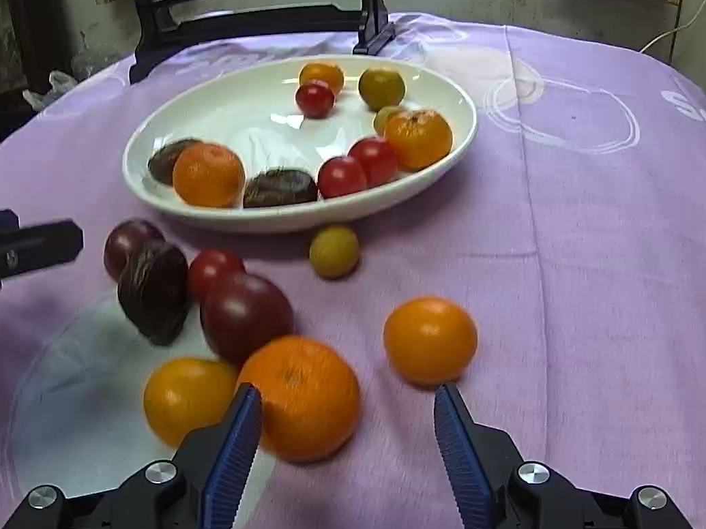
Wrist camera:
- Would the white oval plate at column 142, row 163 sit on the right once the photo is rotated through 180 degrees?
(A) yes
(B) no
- A
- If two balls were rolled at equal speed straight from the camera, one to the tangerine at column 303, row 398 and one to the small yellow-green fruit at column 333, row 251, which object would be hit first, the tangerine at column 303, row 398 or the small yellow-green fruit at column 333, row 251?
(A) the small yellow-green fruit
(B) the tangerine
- B
